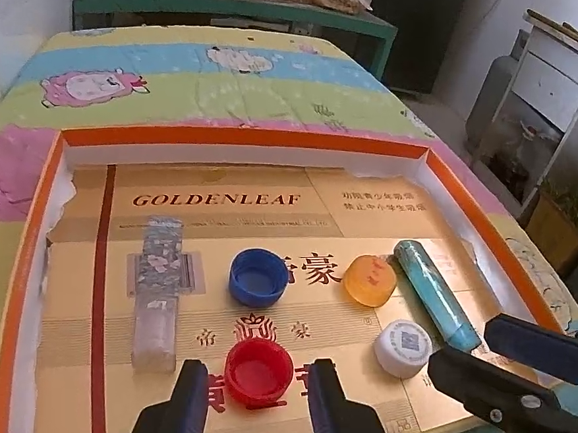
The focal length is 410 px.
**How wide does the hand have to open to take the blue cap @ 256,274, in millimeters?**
About 30mm, judging by the image.

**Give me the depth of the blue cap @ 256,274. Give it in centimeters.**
It's roughly 21cm from the lens.

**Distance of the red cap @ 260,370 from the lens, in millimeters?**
I'd say 181mm.

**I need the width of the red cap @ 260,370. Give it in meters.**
It measures about 0.03m.

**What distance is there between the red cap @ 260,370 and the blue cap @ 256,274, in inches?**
Around 2in.

